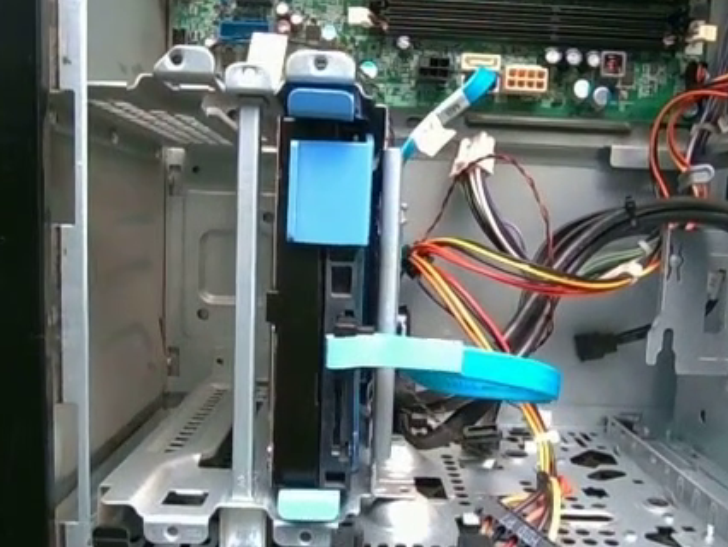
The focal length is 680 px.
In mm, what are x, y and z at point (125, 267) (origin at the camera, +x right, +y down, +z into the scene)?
(-95, -2, 270)

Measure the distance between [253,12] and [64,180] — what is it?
17.3cm

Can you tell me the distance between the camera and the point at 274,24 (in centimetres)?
30.7

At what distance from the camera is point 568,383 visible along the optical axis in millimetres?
338

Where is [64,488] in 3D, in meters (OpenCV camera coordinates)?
(-0.076, 0.055, 0.170)

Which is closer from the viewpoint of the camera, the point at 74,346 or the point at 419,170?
the point at 74,346

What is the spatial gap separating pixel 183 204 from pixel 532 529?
22.8cm

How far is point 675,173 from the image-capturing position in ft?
1.05

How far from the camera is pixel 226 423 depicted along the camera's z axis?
262 mm

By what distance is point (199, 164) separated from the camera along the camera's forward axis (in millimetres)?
326

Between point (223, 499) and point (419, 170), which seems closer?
point (223, 499)

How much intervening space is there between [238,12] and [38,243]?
0.19 m

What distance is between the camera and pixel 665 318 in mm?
277

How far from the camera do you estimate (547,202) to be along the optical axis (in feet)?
1.07

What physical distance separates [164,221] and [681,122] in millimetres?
247

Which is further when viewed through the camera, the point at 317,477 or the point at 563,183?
the point at 563,183

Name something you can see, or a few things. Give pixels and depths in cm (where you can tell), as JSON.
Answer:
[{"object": "flat light-blue cable", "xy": [467, 371]}, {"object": "disk", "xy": [303, 342], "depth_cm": 18.1}]

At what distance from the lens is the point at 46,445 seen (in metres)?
0.16
